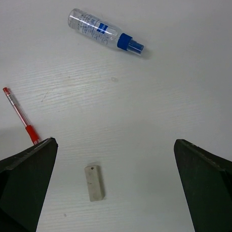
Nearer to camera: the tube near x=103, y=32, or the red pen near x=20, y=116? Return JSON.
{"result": "tube"}
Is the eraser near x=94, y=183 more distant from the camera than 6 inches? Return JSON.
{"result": true}
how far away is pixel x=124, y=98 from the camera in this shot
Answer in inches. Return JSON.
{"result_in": 12.4}
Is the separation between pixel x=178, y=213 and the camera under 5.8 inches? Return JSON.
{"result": false}
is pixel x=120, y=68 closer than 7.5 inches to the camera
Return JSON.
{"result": false}
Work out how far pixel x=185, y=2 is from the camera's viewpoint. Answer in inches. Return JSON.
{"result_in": 12.0}
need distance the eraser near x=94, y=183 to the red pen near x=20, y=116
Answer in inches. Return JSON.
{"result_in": 6.7}
